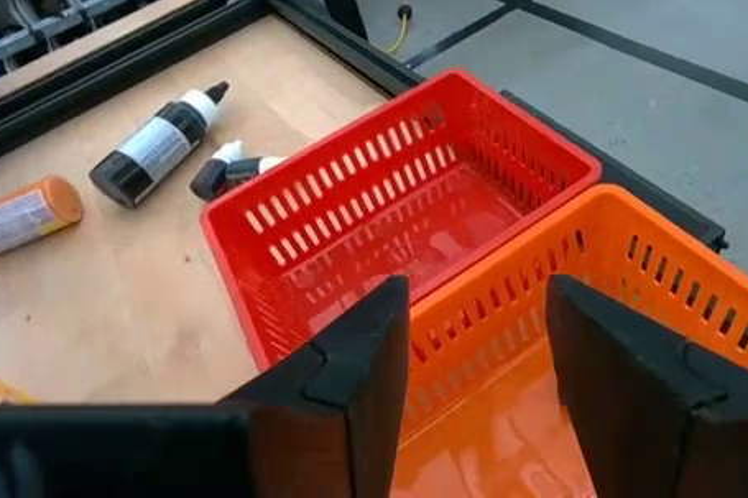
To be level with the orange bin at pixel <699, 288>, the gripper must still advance 62 mm.
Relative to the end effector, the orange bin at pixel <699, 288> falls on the right.
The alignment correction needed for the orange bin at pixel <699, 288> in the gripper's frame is 82 mm right and 33 mm down.
